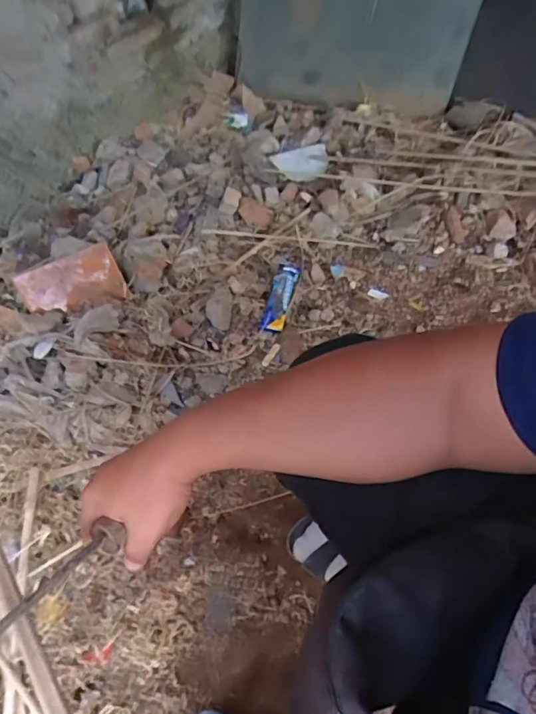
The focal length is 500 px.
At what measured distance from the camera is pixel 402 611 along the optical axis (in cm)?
32.0

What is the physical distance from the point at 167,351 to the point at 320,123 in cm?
92.5

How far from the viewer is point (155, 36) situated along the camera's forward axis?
1.534 meters

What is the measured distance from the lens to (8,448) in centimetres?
85.2

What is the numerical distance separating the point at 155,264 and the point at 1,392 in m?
0.390

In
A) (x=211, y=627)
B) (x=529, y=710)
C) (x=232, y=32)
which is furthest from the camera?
(x=232, y=32)

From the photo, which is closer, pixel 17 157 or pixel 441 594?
pixel 441 594

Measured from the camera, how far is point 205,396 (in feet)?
3.183

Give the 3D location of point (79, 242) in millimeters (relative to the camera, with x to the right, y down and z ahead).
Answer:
(-406, -246, 1083)

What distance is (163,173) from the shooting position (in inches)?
56.29

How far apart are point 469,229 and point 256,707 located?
1026 mm

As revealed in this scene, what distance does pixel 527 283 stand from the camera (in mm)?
1054

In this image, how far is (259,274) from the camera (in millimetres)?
1127

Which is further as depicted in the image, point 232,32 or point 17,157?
point 232,32

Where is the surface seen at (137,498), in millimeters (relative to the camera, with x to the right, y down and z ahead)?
(-106, 114, 407)

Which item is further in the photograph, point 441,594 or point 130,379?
point 130,379

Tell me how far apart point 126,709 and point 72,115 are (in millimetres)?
1350

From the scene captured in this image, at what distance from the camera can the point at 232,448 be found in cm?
38.9

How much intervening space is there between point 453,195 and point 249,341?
0.606 m

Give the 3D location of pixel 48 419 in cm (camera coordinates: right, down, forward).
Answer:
(-39.3, 11.3, 90.0)

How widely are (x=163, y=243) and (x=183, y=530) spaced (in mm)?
635

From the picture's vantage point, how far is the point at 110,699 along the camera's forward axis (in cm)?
70.0

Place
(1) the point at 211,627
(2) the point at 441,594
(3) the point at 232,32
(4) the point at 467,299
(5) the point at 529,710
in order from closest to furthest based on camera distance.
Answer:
1. (5) the point at 529,710
2. (2) the point at 441,594
3. (1) the point at 211,627
4. (4) the point at 467,299
5. (3) the point at 232,32
